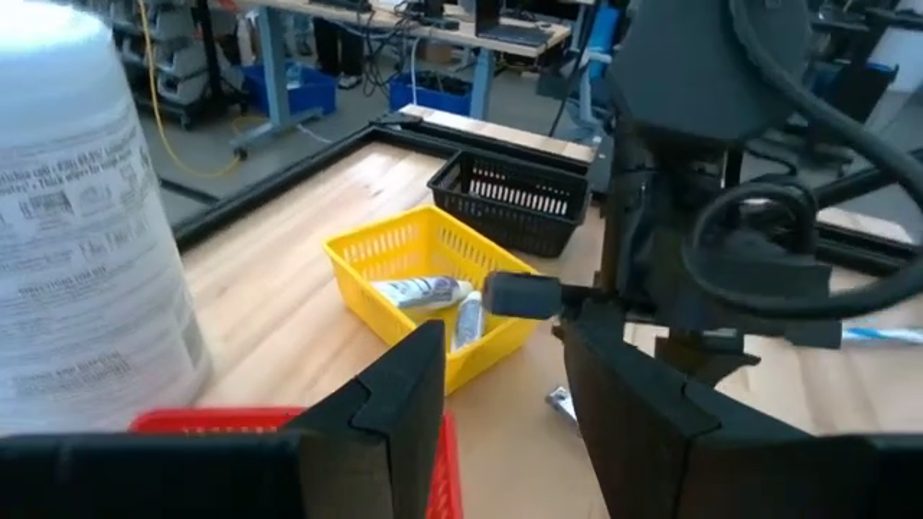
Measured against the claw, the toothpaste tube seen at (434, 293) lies left.
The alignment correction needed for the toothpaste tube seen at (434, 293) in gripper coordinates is 3.4 cm left and 8.6 cm down.
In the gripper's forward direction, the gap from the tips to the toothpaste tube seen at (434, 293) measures 22.8 cm.
